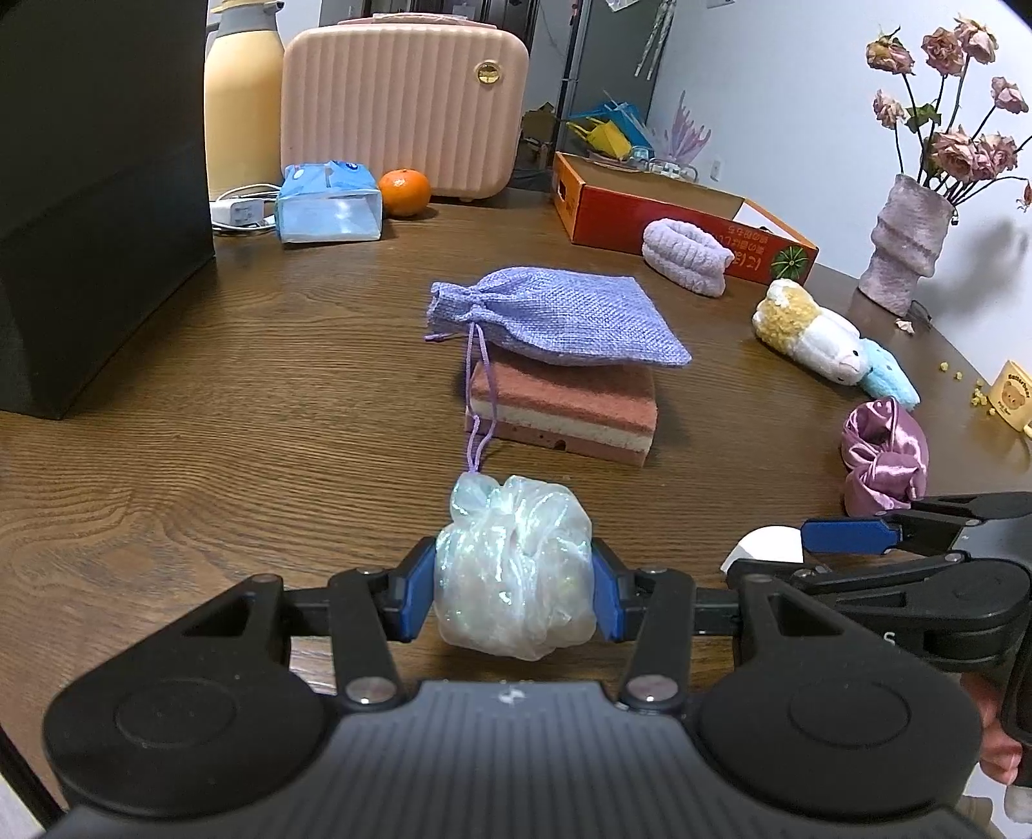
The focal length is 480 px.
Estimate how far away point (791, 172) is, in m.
1.208
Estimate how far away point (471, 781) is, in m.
0.043
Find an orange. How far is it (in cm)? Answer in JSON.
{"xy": [406, 188], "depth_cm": 47.7}
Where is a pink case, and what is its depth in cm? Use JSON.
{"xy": [385, 91], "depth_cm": 45.1}
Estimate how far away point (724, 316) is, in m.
0.431
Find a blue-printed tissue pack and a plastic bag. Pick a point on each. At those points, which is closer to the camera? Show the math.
Blue-printed tissue pack: at (327, 202), depth ≈ 39.7 cm
Plastic bag: at (514, 575), depth ≈ 12.8 cm
Comparison: 12.8 < 39.7
Closer: plastic bag
